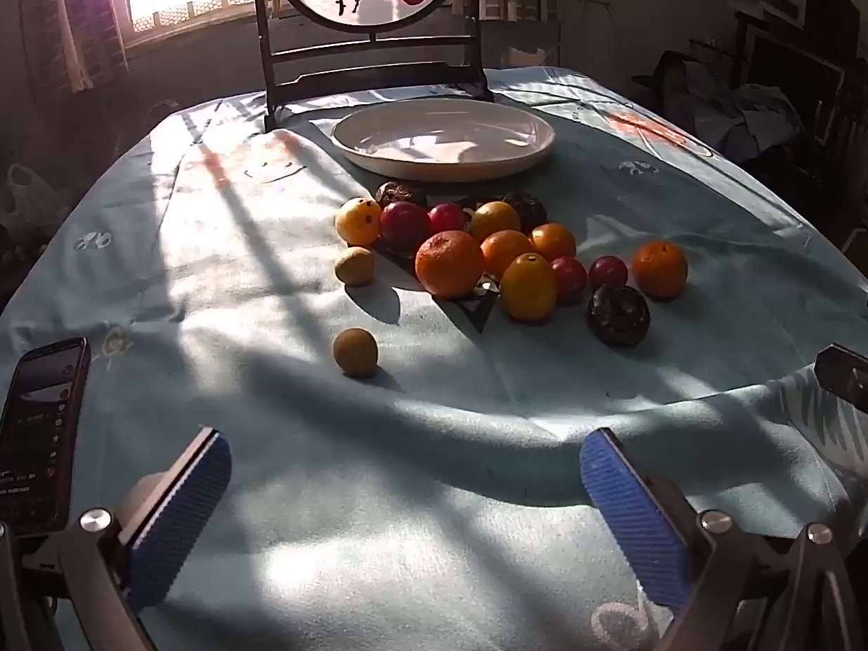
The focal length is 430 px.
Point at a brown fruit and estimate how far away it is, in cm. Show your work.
Pixel: (355, 348)
Opposite edges: (355, 328), (355, 377)
Span in the image = 377 - 328 = 49 px
True span ~ 2.8 cm
Depth = focal length * true span / span in the image = 430 * 2.8 / 49 = 24.6 cm
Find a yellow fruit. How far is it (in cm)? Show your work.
Pixel: (359, 219)
Opposite edges: (334, 220), (378, 223)
Span in the image = sqrt((378 - 334)**2 + (223 - 220)**2) = 44 px
True span ~ 3.5 cm
Depth = focal length * true span / span in the image = 430 * 3.5 / 44 = 34.2 cm
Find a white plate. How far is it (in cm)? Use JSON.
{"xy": [440, 140], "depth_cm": 49.7}
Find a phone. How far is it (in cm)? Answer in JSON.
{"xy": [40, 412], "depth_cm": 21.1}
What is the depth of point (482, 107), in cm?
54.0
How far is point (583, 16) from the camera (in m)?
1.108
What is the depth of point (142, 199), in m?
0.421
